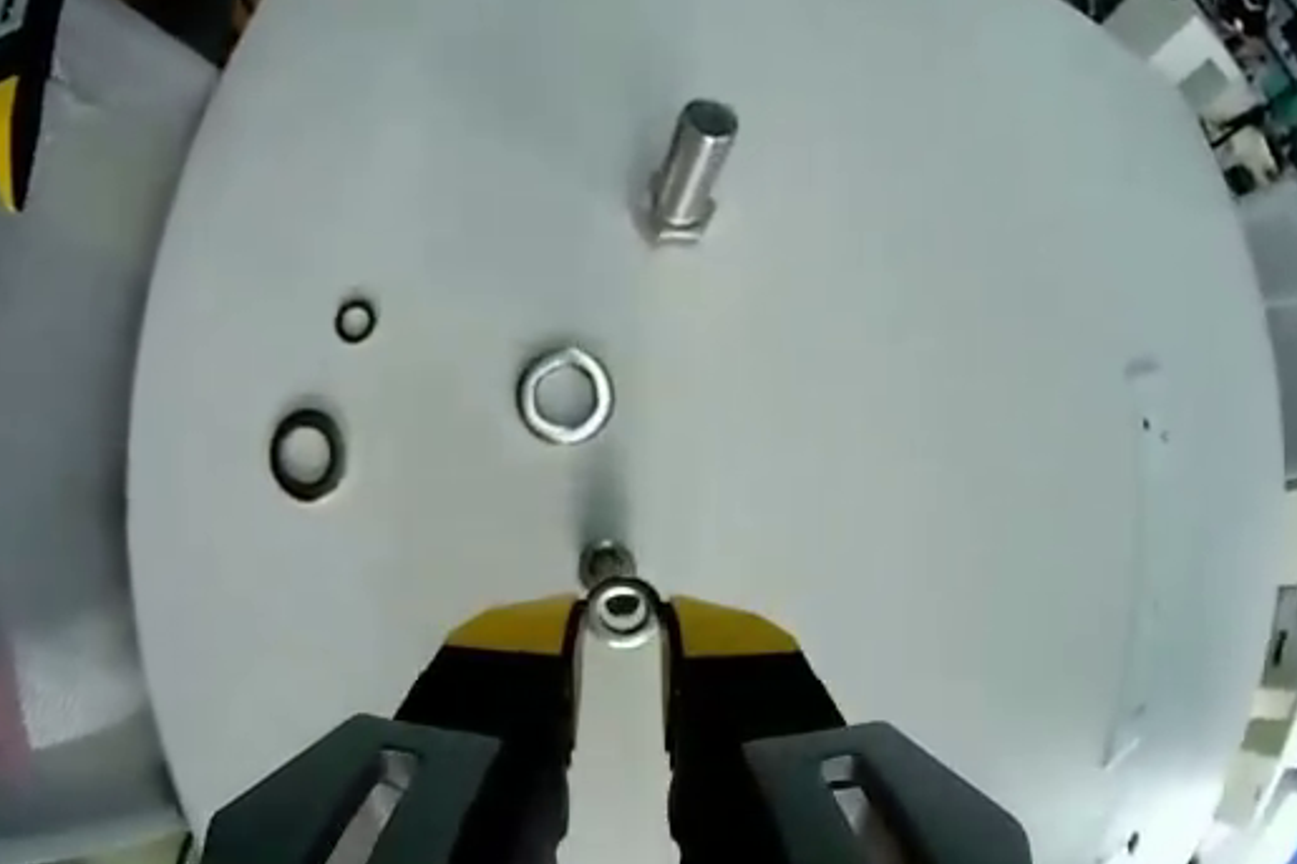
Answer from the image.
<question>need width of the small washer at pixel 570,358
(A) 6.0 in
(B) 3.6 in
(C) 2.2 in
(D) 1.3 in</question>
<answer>D</answer>
